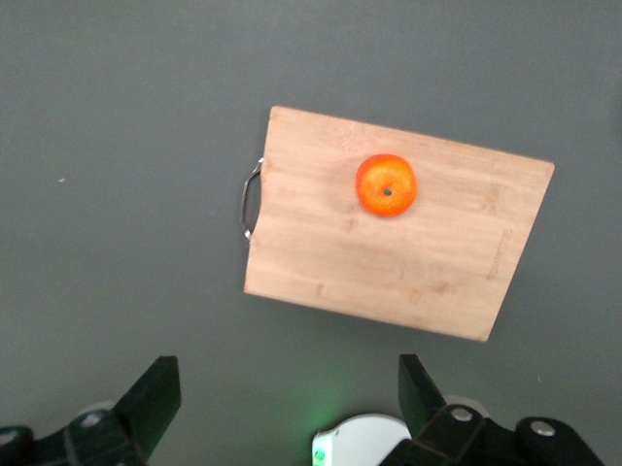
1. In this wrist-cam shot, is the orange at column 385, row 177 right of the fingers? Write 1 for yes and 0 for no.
1
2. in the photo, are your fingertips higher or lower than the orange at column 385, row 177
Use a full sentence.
The fingertips are lower in the photo.
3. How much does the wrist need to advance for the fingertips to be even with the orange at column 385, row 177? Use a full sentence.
For the fingertips to be even with the orange at column 385, row 177, the arm must advance 0.235 m.
